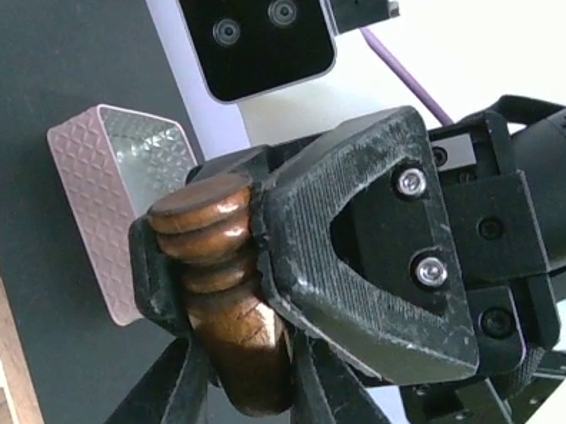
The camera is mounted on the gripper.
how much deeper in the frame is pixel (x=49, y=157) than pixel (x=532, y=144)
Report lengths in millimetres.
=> 214
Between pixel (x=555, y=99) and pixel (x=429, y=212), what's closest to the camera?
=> pixel (x=429, y=212)
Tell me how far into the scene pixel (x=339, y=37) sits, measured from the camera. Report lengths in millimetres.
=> 166
